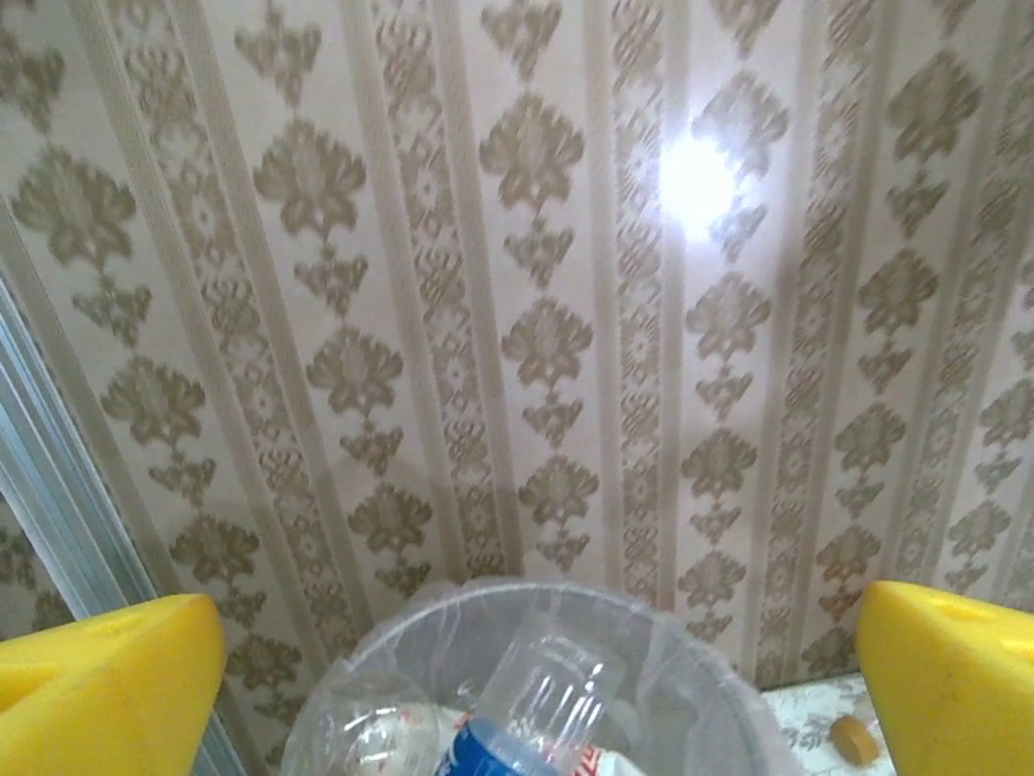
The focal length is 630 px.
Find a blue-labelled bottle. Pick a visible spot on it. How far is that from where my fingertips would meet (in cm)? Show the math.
Where the fingertips would meet: pixel (534, 619), depth ≈ 9.4 cm
Blue-labelled bottle: pixel (551, 687), depth ≈ 34.0 cm
Forward = object depth − fingertip depth = 34.0 − 9.4 = 24.6 cm
Right of the fingertips ≈ 1.4 cm
Down from the fingertips ≈ 12.8 cm
Straight-line distance = √(forward² + right² + down²) = √(24.6² + 1.4² + 12.8²) = 27.8 cm
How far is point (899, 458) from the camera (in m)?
0.57
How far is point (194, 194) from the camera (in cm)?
38.9
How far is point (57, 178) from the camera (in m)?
0.37
